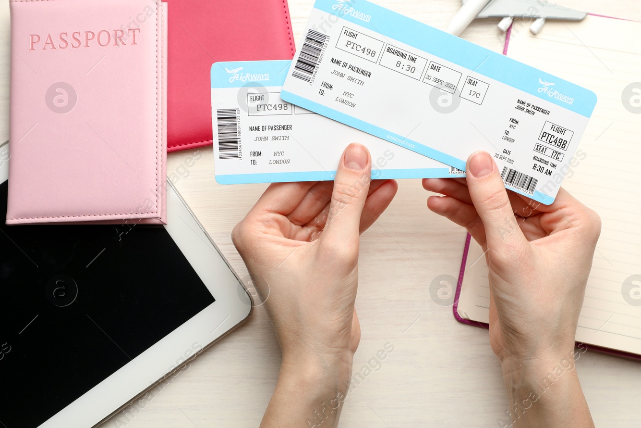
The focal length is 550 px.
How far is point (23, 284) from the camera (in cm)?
33.9
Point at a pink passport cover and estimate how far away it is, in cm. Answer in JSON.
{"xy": [88, 108], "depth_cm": 33.6}
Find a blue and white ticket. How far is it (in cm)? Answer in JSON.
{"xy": [436, 92], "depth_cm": 30.0}
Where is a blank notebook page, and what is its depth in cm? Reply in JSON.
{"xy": [622, 172], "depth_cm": 34.7}
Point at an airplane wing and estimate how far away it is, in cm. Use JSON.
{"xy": [526, 8], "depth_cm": 35.6}
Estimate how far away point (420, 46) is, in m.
0.30
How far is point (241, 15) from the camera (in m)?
0.35
